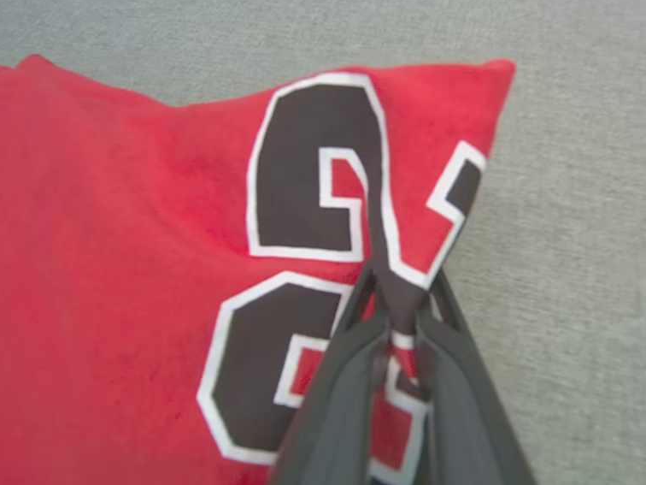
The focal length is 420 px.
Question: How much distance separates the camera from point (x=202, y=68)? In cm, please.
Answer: Roughly 20.7 cm

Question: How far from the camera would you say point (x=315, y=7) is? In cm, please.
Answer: Roughly 21.8 cm

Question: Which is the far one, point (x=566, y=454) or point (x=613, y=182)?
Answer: Point (x=613, y=182)

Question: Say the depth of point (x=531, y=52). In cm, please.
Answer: Roughly 17.5 cm

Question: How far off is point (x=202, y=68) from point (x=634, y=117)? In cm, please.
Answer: Roughly 19.1 cm

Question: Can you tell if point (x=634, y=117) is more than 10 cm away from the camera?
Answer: Yep

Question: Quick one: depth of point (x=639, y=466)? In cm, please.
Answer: Roughly 9.8 cm

